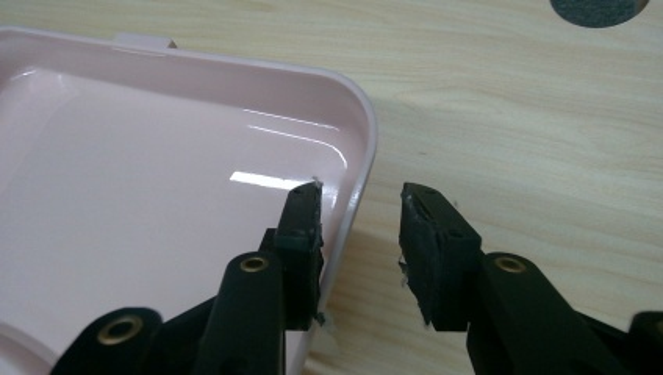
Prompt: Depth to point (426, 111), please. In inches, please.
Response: 7.9

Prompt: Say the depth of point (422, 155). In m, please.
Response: 0.197

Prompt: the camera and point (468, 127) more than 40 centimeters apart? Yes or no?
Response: no

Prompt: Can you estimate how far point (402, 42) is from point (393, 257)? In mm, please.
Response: 133

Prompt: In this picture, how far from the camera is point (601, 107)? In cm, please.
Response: 17.8

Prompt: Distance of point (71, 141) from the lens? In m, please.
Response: 0.223

